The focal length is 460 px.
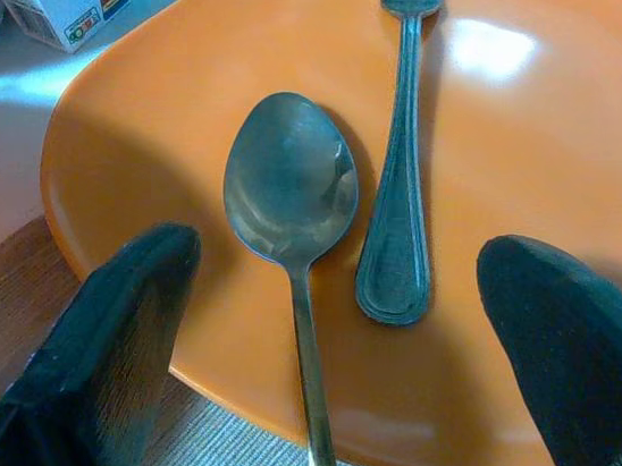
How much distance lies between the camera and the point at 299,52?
0.575ft

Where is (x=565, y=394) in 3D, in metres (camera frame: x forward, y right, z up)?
(0.076, 0.041, -0.026)

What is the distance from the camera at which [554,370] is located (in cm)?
7.9

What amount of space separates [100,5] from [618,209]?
0.721 feet

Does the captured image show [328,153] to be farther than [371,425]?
Yes

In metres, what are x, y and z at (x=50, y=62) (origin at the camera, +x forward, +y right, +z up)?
(0.202, -0.118, 0.077)

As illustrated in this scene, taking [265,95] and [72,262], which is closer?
[72,262]

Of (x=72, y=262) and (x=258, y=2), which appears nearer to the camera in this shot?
(x=72, y=262)

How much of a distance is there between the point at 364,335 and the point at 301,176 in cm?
5.1

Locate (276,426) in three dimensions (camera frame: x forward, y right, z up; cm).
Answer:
(11.0, -0.8, -4.6)

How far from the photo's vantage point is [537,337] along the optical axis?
0.274 feet

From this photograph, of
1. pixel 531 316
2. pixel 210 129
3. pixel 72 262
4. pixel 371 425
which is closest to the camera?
pixel 531 316

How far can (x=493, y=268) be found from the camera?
10.0 centimetres

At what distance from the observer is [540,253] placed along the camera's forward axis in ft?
0.286

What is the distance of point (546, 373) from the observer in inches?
3.20

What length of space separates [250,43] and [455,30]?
0.080 metres

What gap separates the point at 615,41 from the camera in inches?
6.43

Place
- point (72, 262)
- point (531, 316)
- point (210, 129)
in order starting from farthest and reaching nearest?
point (210, 129) > point (72, 262) > point (531, 316)

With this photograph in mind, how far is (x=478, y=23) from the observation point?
6.97 inches

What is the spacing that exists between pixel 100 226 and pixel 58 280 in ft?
0.086

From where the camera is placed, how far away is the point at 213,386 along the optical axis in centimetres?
11.6

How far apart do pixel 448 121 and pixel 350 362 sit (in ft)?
0.289

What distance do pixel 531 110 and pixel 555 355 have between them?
0.349ft
